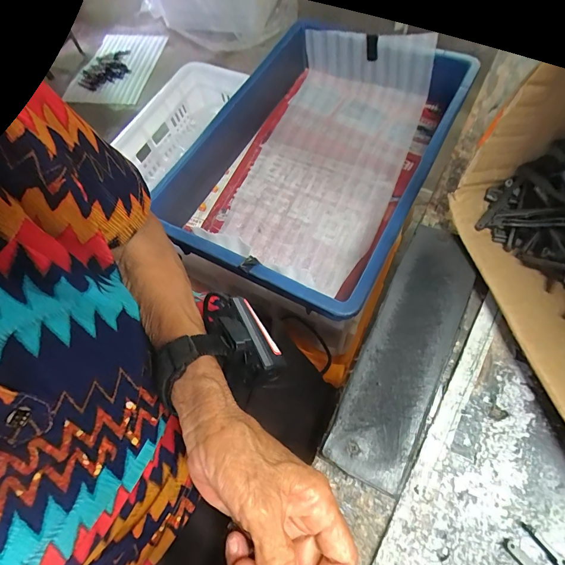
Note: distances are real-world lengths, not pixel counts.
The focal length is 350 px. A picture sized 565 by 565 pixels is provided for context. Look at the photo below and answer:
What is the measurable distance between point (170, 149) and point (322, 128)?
1.014 feet

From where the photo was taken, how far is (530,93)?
0.734ft

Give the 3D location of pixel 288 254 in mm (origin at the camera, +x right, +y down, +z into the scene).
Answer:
(8, -36, 442)

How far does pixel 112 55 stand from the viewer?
4.653 ft

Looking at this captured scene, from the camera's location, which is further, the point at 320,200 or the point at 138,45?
the point at 138,45

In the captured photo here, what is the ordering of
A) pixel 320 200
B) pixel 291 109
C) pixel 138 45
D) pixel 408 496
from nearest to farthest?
1. pixel 408 496
2. pixel 320 200
3. pixel 291 109
4. pixel 138 45

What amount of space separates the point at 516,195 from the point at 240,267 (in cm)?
25.8

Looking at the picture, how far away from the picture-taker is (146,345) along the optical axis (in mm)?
261

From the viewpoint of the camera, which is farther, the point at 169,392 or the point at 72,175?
the point at 169,392

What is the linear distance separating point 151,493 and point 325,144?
46.0cm

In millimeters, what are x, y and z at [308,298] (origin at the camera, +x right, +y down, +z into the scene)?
(26, 16, 341)

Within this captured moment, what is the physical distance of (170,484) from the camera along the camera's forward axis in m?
0.285

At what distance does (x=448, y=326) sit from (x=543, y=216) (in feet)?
0.369

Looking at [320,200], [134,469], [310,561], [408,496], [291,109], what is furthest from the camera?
[291,109]

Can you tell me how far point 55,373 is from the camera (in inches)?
8.04

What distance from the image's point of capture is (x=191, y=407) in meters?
0.219

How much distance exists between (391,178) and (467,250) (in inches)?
8.06

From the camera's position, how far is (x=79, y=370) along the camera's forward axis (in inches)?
8.49

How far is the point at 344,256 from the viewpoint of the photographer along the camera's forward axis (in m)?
0.427

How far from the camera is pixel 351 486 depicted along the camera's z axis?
24.2 centimetres

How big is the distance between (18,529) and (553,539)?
322 millimetres

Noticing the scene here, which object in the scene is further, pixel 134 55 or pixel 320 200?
pixel 134 55

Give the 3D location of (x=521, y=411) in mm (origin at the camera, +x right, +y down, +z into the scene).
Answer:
(174, 94, 251)
